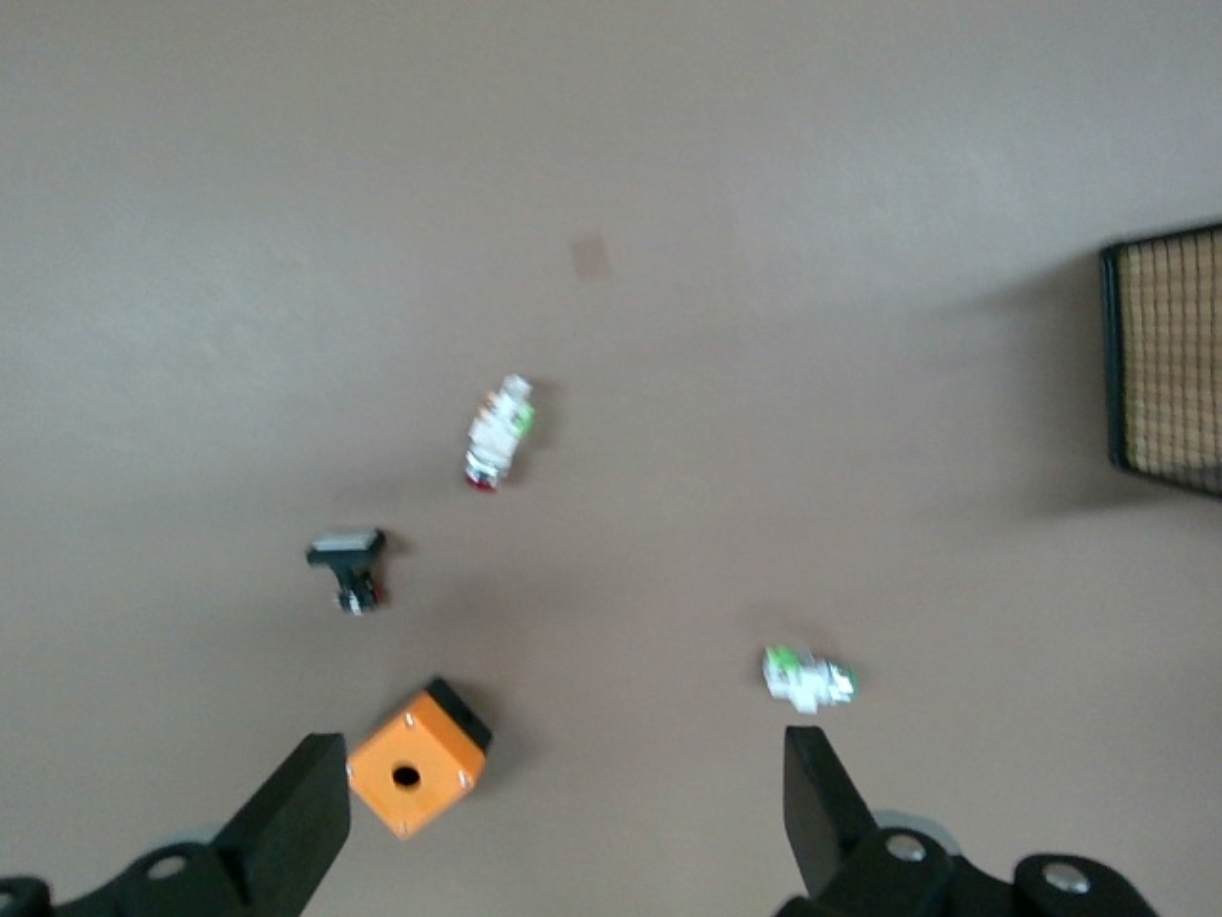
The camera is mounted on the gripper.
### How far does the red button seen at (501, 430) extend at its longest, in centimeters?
8.2 centimeters

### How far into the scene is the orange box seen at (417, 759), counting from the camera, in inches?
20.8 inches

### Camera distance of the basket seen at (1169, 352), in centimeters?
48.3 centimeters

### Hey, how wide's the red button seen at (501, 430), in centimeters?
3.9 centimeters

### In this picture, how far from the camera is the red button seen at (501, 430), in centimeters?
51.2 centimeters

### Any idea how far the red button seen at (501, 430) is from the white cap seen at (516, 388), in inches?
1.3 inches

